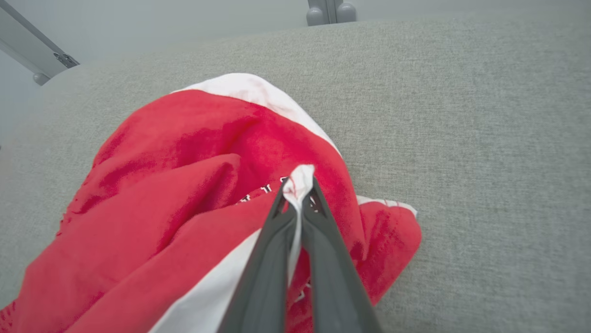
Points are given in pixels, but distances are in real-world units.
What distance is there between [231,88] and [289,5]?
1.520 feet

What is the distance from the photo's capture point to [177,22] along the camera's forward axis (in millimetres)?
621

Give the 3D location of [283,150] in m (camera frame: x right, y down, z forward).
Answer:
(-0.008, -0.011, 0.159)

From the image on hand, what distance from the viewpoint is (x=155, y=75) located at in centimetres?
28.6

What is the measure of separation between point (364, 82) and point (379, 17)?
1.341ft

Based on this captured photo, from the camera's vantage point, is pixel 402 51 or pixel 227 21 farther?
pixel 227 21

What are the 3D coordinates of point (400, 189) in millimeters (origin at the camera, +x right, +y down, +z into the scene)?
(63, 14, 144)

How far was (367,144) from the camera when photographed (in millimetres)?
164

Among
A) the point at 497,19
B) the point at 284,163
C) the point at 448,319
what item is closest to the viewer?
the point at 448,319

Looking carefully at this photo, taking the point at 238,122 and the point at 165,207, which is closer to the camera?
the point at 165,207

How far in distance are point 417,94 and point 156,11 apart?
72.3 cm

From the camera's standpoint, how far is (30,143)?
0.956ft

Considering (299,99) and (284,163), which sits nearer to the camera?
(284,163)

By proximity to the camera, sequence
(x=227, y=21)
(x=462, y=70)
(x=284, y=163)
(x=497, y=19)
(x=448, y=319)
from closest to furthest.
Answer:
(x=448, y=319) < (x=284, y=163) < (x=462, y=70) < (x=497, y=19) < (x=227, y=21)

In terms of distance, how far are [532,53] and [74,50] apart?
4.078ft

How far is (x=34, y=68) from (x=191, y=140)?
1163 mm

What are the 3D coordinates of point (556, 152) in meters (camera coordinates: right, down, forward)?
(0.153, -0.008, 0.135)

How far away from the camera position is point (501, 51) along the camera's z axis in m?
0.18

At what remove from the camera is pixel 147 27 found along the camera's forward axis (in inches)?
25.89

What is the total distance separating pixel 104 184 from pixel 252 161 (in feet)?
0.28

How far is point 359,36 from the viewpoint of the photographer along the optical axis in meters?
0.23

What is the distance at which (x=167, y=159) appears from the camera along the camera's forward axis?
0.452ft

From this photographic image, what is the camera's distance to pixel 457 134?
154 mm
